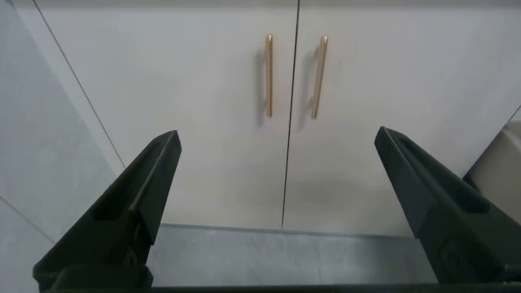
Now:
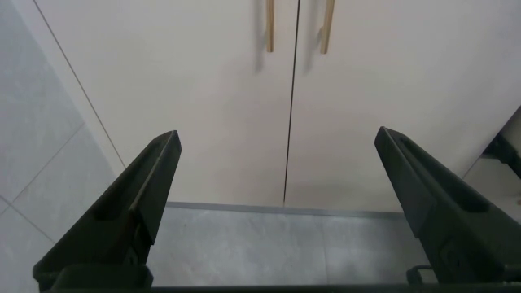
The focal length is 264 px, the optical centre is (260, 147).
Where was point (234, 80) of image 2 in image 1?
[239, 134]
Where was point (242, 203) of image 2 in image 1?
[245, 226]
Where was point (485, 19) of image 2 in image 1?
[449, 93]
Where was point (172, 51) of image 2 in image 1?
[185, 112]
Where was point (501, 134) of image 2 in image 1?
[471, 173]
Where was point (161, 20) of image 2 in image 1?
[177, 90]
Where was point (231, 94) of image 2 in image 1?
[236, 143]
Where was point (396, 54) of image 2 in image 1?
[376, 116]
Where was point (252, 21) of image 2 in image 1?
[254, 92]
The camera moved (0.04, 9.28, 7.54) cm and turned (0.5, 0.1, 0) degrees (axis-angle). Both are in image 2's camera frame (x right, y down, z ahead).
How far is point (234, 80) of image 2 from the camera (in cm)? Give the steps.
Match in image 1: (239, 134)
Lens distortion: small
Corrected for the turn = (239, 134) rotated by (-0.5, -0.1, 0) degrees = (239, 136)
Disparity in y = 136 - 80 = 56 px
Pixels from centre = 136 - 147 = -11 px
Depth = (focal length * move down - pixels from centre * move ahead) / disparity = (264 * 9.28 - (-11) * 7.54) / 56 = (2449.92 - (-82.94)) / 56 = 2532.86 / 56 = 45.2 cm
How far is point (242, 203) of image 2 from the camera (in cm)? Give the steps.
Match in image 1: (245, 226)
Lens distortion: small
Corrected for the turn = (245, 226) rotated by (-0.5, -0.1, 0) degrees = (244, 229)
Disparity in y = 229 - 203 = 26 px
Pixels from centre = 229 - 147 = 82 px
Depth = (focal length * move down - pixels from centre * move ahead) / disparity = (264 * 9.28 - 82 * 7.54) / 26 = (2449.92 - 618.28) / 26 = 1831.64 / 26 = 70.4 cm
